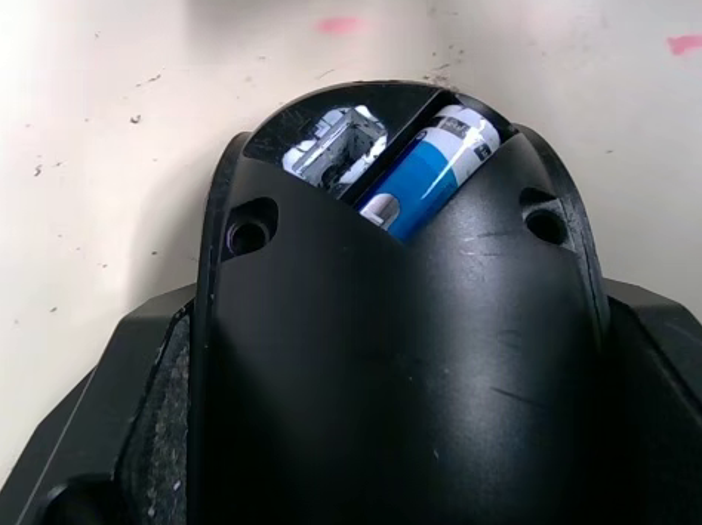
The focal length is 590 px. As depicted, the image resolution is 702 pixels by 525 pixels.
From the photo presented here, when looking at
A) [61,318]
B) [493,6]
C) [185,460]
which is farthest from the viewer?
[493,6]

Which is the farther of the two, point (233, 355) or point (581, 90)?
point (581, 90)

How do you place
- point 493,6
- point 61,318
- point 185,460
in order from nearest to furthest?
1. point 185,460
2. point 61,318
3. point 493,6

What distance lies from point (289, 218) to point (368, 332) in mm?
21

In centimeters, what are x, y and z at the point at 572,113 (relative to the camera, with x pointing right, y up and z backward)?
(4.9, 3.3, -12.8)

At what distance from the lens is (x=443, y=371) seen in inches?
3.02

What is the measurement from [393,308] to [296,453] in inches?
0.88

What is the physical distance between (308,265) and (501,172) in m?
0.034

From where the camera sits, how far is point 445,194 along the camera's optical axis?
87 millimetres

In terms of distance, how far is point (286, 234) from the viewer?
3.31 inches

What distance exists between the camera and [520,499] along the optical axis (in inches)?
2.83

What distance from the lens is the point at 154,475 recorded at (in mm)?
64

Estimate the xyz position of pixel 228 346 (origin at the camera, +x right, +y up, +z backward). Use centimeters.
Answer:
(-1.6, -1.1, -7.7)

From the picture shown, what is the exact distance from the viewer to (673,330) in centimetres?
7.4

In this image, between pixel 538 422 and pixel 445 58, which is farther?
pixel 445 58

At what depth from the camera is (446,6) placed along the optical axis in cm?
13.8

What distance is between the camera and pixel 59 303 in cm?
10.6

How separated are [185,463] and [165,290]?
0.134 feet

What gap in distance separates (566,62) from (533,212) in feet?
0.208

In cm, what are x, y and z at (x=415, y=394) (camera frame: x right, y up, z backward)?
(0.8, -1.7, -7.6)

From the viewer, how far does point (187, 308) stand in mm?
83

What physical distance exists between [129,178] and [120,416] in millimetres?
67

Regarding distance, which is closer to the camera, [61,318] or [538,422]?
[538,422]
